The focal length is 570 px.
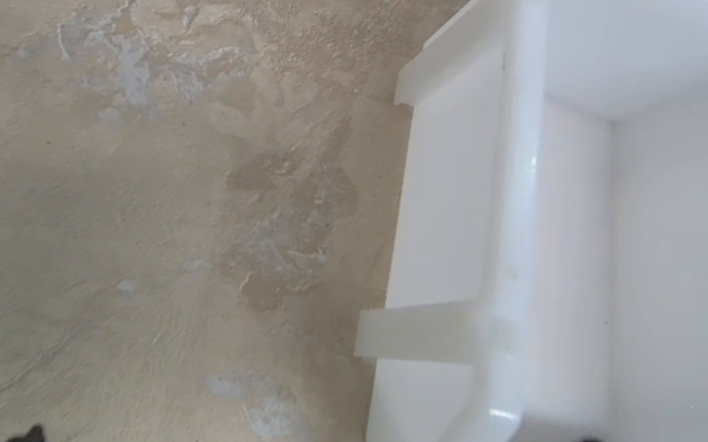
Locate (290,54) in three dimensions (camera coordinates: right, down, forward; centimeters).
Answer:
(-2.5, -6.0, 21.4)

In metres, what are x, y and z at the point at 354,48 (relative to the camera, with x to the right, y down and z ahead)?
(-0.001, -0.066, 0.225)

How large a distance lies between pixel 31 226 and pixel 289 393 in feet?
0.310

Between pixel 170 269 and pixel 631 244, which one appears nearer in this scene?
pixel 170 269

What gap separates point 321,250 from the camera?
8.07 inches

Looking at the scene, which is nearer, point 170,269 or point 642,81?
point 170,269

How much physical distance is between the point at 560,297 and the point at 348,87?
11.4 centimetres

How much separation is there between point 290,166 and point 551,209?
11.1 cm

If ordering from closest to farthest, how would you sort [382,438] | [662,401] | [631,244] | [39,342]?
[39,342] → [382,438] → [662,401] → [631,244]

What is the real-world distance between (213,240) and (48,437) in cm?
7.0

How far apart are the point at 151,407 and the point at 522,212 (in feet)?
0.393

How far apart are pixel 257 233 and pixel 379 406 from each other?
0.066 meters

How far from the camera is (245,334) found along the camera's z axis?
19.0 cm

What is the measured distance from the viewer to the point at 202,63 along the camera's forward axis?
7.85 inches

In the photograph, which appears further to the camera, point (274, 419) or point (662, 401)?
point (662, 401)

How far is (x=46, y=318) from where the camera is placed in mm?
168

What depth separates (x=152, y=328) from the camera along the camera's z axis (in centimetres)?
17.9

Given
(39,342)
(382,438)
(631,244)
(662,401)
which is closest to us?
(39,342)

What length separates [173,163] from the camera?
0.190 m

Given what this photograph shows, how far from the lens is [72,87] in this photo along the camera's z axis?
0.181 m

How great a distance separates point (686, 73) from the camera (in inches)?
8.78

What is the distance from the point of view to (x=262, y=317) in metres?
0.193

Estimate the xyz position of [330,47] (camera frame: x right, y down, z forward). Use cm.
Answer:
(-1.0, -6.5, 22.1)
